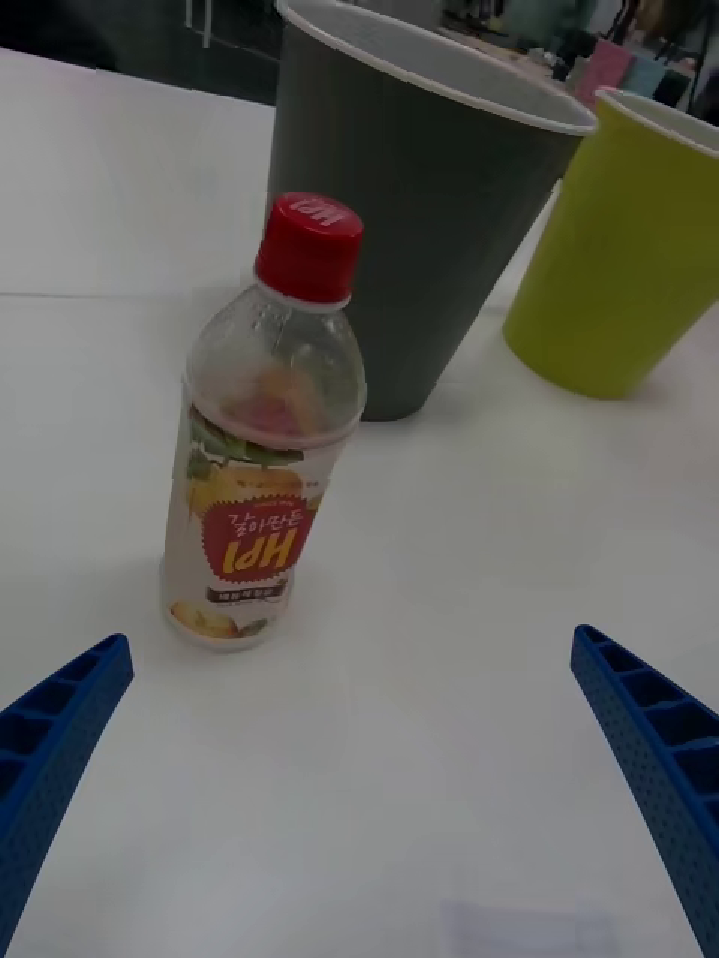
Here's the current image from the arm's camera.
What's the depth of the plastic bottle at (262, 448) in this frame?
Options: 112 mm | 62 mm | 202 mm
202 mm
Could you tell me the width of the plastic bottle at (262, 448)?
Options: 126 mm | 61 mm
61 mm
